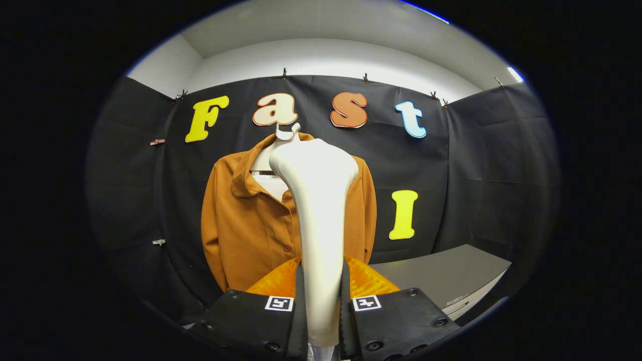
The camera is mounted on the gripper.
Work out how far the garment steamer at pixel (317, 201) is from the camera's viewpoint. About 4.7 inches.
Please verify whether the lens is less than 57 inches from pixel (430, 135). Yes.
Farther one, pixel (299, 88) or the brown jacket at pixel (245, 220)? Pixel (299, 88).
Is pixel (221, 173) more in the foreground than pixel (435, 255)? Yes.
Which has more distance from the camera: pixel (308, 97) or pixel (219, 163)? Pixel (308, 97).
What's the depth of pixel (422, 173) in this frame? About 31.9 inches.
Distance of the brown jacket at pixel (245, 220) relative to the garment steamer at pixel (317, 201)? About 10.9 inches.
